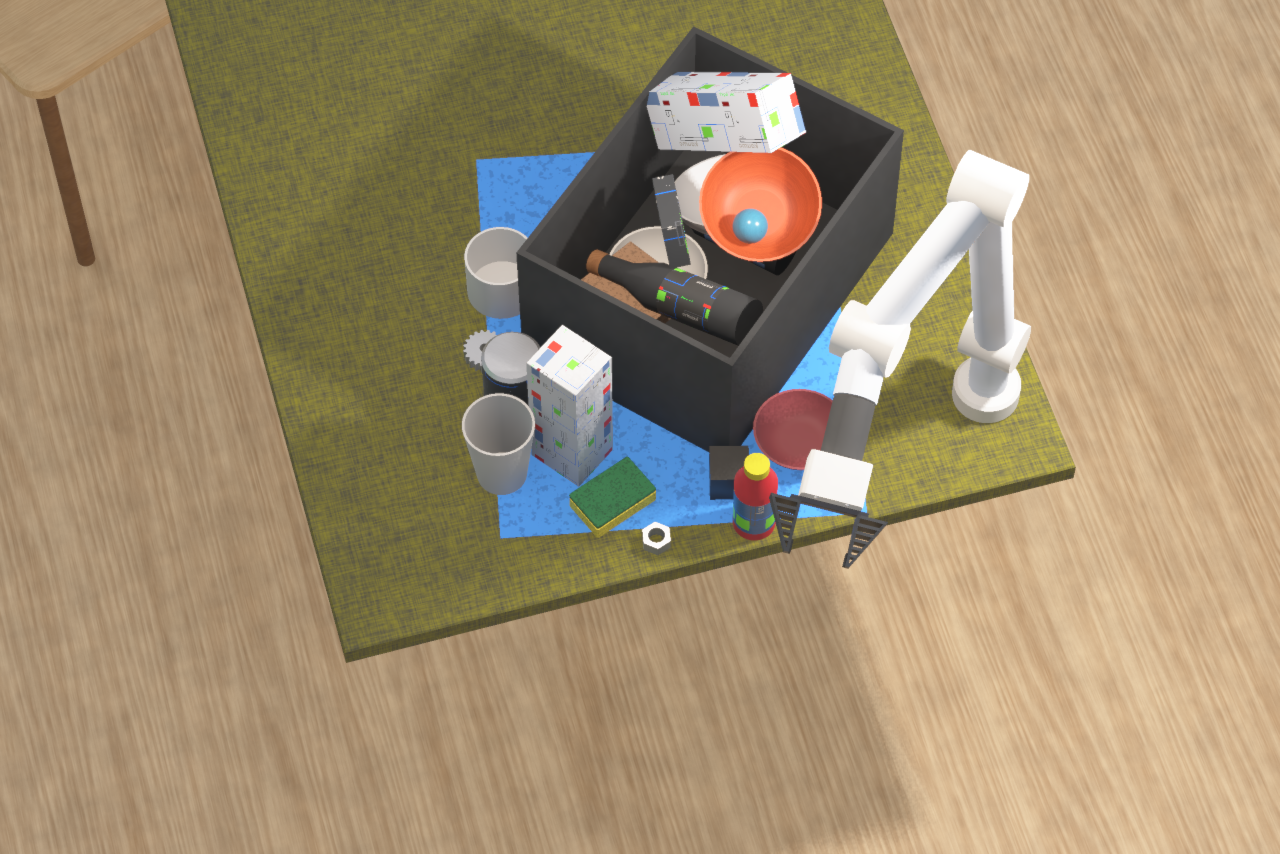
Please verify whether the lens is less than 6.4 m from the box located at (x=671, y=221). yes
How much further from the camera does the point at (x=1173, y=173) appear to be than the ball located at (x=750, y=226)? Roughly 1.3 m.
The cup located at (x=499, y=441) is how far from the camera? About 4.1 m.
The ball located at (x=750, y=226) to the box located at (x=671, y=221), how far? 0.1 m
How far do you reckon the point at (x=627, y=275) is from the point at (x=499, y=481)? Around 0.3 m.
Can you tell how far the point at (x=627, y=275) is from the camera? It's roughly 4.1 m from the lens.
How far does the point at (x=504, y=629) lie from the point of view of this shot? Somewhere near 5.0 m.
